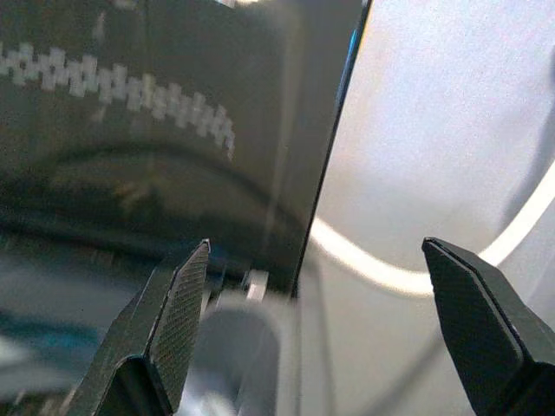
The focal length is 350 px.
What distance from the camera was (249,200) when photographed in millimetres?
277

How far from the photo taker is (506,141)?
39.3 centimetres

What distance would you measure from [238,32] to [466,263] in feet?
0.698

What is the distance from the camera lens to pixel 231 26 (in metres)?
0.237

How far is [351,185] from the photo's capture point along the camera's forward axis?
1.388 feet

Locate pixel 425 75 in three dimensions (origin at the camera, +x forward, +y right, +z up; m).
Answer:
(0.376, 0.158, 0.139)

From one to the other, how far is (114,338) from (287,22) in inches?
8.83

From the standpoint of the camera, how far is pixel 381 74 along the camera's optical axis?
0.378 metres

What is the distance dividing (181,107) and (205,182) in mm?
59

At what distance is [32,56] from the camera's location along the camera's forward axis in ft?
0.841

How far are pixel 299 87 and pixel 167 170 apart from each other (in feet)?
0.397

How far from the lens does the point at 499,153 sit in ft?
1.306

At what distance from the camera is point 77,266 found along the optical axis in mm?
287

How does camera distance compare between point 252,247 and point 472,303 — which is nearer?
point 472,303

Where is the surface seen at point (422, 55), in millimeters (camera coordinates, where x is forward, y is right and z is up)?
(369, 153, 158)

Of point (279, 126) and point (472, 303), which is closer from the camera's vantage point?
point (472, 303)

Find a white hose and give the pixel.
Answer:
(391,274)

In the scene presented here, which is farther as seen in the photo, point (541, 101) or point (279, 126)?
point (541, 101)
